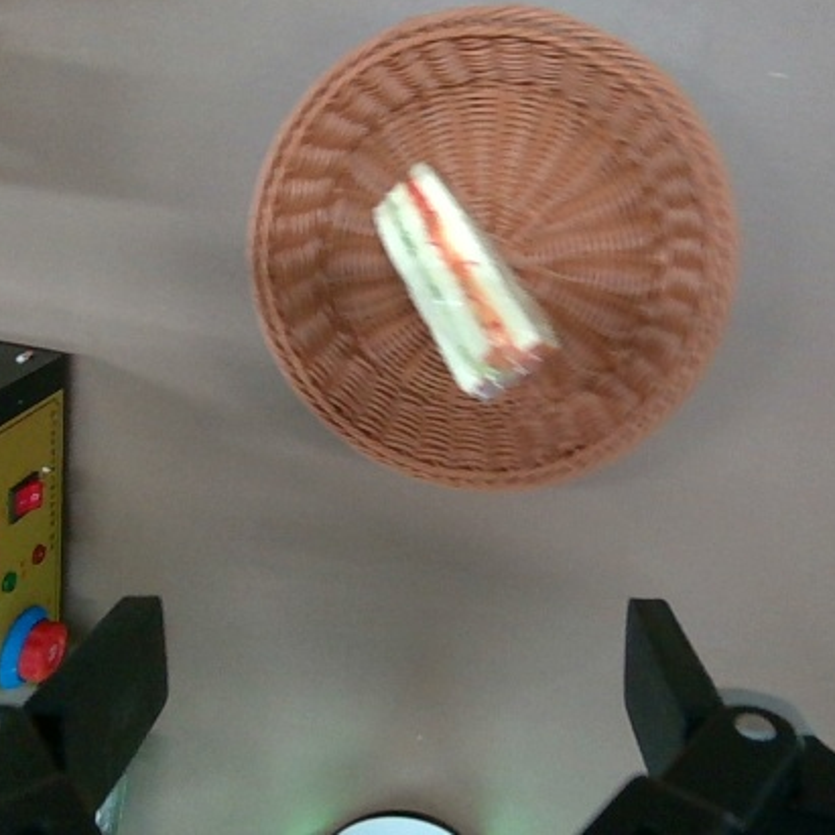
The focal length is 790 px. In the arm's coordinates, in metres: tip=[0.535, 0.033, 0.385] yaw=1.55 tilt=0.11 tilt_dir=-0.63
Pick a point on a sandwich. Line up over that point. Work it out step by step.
Sandwich: pixel (460, 281)
Going straight down, the gripper lands at: (466, 326)
Gap right in the picture ≈ -0.004 m
Gap up in the picture ≈ 0.022 m
Picture right, in the arm's axes = (cos(yaw), sin(yaw)) = (cos(1.55), sin(1.55)) = (0.021, 1.000)
Picture up, in the arm's axes = (-sin(yaw), cos(yaw)) = (-1.000, 0.021)
Move = gap right × picture right + gap up × picture up = -0.004 × (0.021, 1.000) + 0.022 × (-1.000, 0.021) = (-0.022, -0.004) m
Goal = tip + move = (0.535, 0.033) + (-0.022, -0.004) = (0.513, 0.029) m
Length of the move = √((-0.022)² + (-0.004)²) = 0.022 m
Already lined up (within 0.02 m)? 0.022 ≥ 0.02, so no
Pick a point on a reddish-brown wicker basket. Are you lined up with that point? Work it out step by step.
Reddish-brown wicker basket: pixel (618, 126)
Going straight down, the gripper lands at: (466, 326)
Gap right in the picture ≈ 0.090 m
Gap up in the picture ≈ 0.106 m
Picture right, in the arm's axes = (cos(yaw), sin(yaw)) = (cos(1.55), sin(1.55)) = (0.021, 1.000)
Picture up, in the arm's axes = (-sin(yaw), cos(yaw)) = (-1.000, 0.021)
Move = gap right × picture right + gap up × picture up = 0.090 × (0.021, 1.000) + 0.106 × (-1.000, 0.021) = (-0.104, 0.092) m
Goal = tip + move = (0.535, 0.033) + (-0.104, 0.092) = (0.431, 0.125) m
Length of the move = √((-0.104)² + 0.092²) = 0.139 m
Lined up (within 0.02 m)? 0.139 ≥ 0.02, so no
